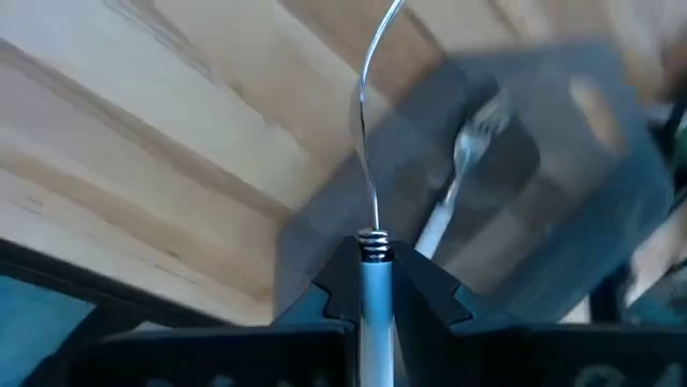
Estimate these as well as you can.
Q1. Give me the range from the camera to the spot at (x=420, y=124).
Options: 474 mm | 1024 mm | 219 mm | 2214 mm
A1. 219 mm

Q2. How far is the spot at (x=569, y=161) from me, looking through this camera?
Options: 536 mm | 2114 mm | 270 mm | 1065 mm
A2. 270 mm

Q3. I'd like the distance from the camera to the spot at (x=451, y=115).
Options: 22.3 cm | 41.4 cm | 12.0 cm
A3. 22.3 cm

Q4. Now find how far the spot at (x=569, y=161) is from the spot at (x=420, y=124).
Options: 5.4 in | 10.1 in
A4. 5.4 in

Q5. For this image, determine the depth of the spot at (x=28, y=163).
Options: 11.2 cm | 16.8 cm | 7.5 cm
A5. 16.8 cm

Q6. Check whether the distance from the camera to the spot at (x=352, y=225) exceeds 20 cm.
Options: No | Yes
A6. Yes

